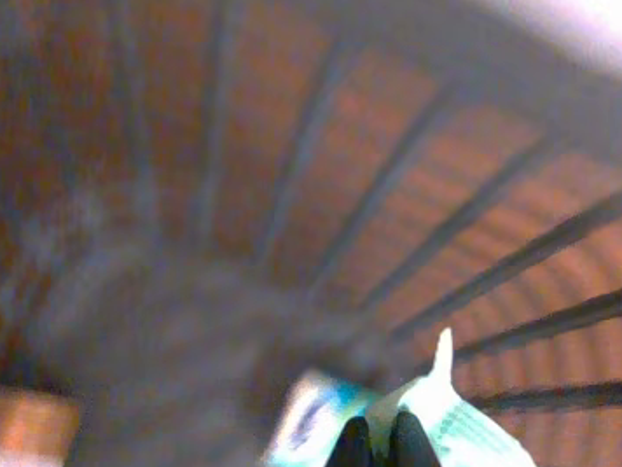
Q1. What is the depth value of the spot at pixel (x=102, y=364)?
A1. It's 0.348 m away.

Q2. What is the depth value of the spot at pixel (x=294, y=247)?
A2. It's 0.338 m away.

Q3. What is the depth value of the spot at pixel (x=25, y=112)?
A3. It's 0.257 m away.

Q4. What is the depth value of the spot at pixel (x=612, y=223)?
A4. It's 0.199 m away.

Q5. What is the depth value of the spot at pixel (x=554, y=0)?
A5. It's 0.399 m away.

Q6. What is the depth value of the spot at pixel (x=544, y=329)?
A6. It's 0.244 m away.

